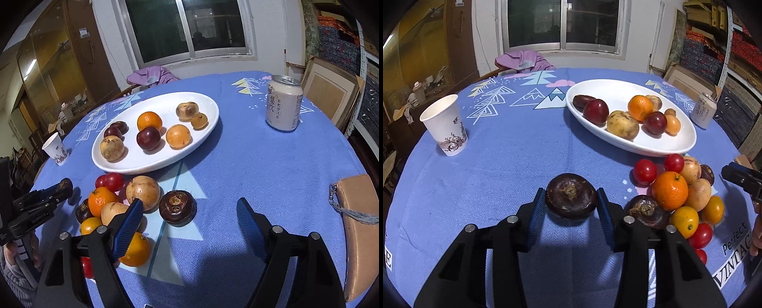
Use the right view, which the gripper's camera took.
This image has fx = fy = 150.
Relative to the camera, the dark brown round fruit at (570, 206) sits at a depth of 10.3 cm.
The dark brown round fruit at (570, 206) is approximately 4.1 cm in width.
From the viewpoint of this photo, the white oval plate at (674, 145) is 20.2 cm away.
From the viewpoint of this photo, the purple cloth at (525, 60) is 81.0 cm away.
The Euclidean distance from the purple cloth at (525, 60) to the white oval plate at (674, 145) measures 100.4 cm.
